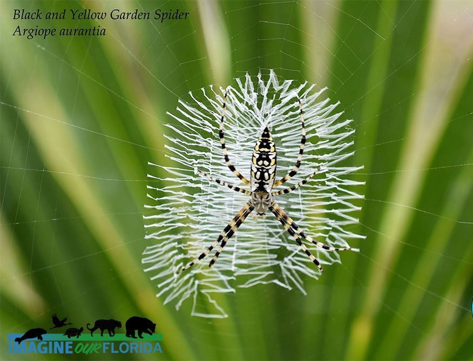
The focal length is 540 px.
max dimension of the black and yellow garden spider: 5.8cm.
